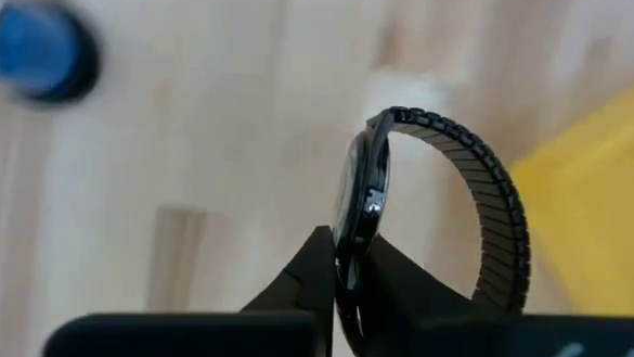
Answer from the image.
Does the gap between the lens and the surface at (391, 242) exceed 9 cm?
Yes.
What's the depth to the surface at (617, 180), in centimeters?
From the viewpoint of this photo, the surface at (617, 180) is 17.8 cm away.
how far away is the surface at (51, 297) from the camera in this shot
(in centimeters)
The image puts the surface at (51, 297) at a depth of 16.7 cm.
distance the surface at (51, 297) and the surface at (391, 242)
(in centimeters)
Straight-line distance, the surface at (51, 297) to the surface at (391, 242): 16.8 cm.
